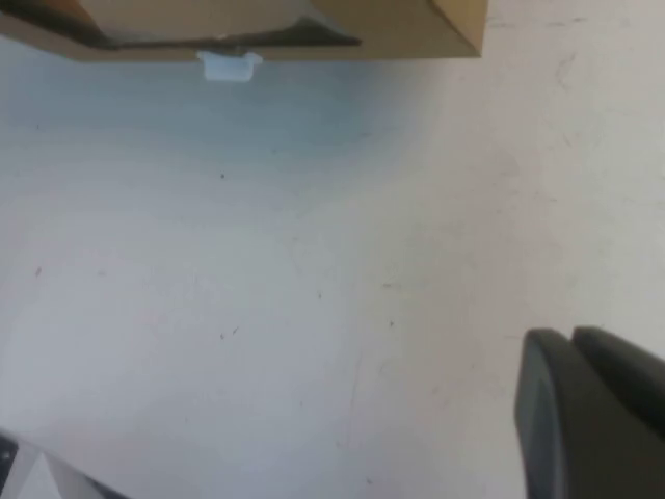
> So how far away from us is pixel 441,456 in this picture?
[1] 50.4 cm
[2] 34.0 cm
[2] 34.0 cm
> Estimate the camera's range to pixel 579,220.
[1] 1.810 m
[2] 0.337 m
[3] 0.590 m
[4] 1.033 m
[2] 0.337 m
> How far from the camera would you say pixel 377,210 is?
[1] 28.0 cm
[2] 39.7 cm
[2] 39.7 cm
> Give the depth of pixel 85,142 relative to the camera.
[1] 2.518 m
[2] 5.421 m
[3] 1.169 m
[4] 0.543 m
[4] 0.543 m
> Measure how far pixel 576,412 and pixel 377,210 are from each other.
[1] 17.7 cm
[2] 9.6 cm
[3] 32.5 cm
[3] 32.5 cm
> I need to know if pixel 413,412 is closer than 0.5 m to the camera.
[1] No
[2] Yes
[2] Yes
